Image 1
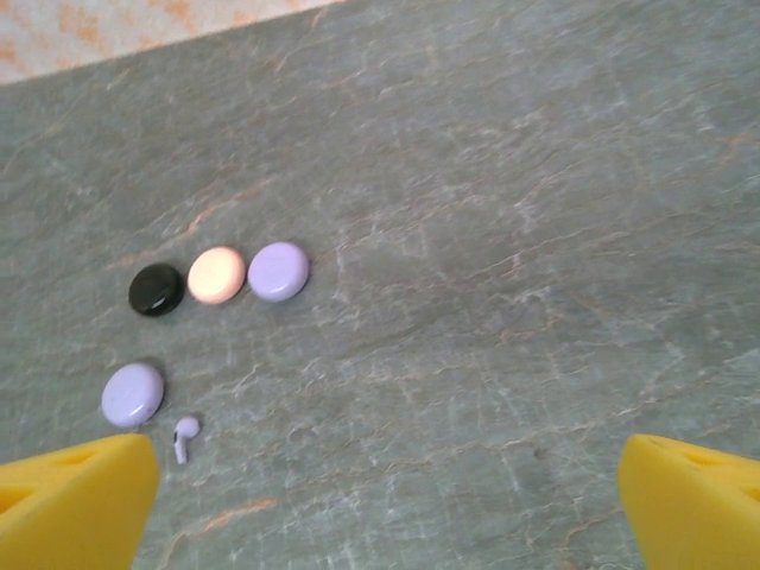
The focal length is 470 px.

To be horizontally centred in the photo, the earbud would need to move right.
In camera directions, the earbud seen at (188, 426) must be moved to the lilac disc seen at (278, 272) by 6.2 centimetres right, 11.4 centimetres up and 2.3 centimetres forward.
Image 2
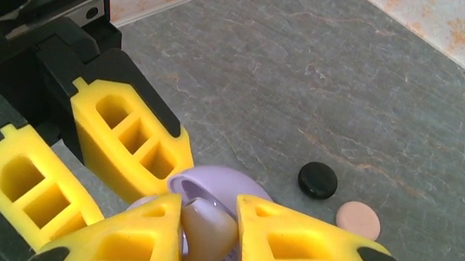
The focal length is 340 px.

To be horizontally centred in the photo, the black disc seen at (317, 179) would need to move left.
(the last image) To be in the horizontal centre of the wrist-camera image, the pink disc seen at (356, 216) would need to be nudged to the left.
